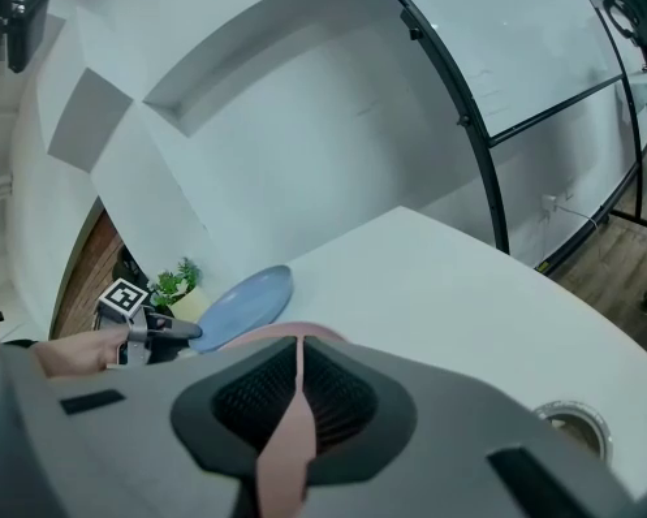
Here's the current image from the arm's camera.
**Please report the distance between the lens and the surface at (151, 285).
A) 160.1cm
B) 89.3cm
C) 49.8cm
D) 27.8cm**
C

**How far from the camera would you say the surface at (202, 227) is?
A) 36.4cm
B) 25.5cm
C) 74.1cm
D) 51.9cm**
D

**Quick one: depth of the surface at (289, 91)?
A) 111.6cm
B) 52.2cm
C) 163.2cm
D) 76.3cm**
B

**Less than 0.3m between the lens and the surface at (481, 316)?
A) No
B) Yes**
B

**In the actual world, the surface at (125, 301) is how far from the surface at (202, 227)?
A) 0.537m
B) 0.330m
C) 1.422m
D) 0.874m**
B

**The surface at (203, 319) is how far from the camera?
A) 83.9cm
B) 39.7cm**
B

